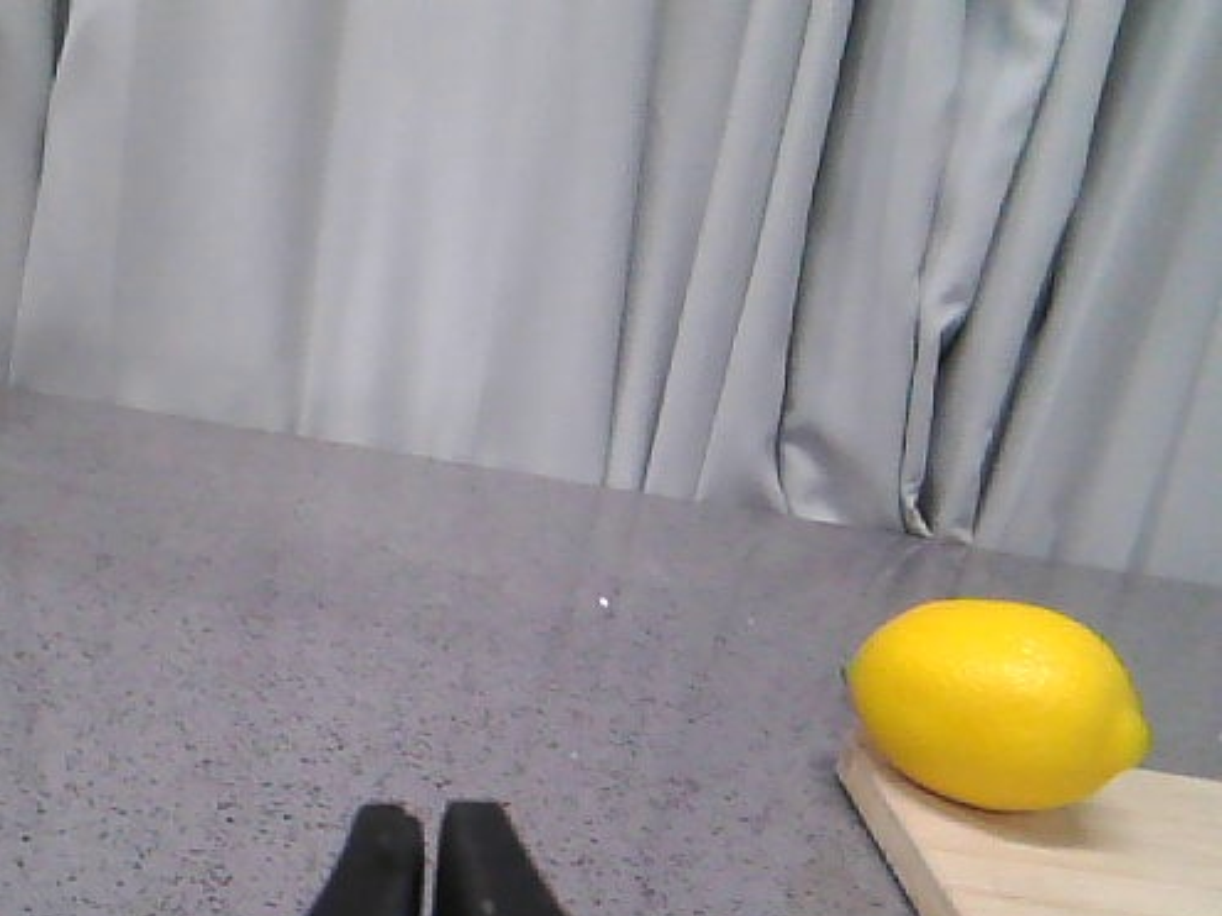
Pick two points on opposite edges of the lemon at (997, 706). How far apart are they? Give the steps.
Physical size ≈ 6.5 cm
Edges: (997, 601), (997, 808)
Size in pixels = 808 - 601 = 207 px
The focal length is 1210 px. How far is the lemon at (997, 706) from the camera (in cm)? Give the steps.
Distance from the camera = focal length × physical size / size in pixels = 1210 × 6.5 / 207 = 38.0 cm
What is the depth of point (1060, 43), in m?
0.665
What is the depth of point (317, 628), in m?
0.501
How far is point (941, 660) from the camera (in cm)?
38.6
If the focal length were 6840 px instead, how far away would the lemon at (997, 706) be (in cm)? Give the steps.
Distance from the camera = focal length × physical size / size in pixels = 6840 × 6.5 / 207 = 214.8 cm
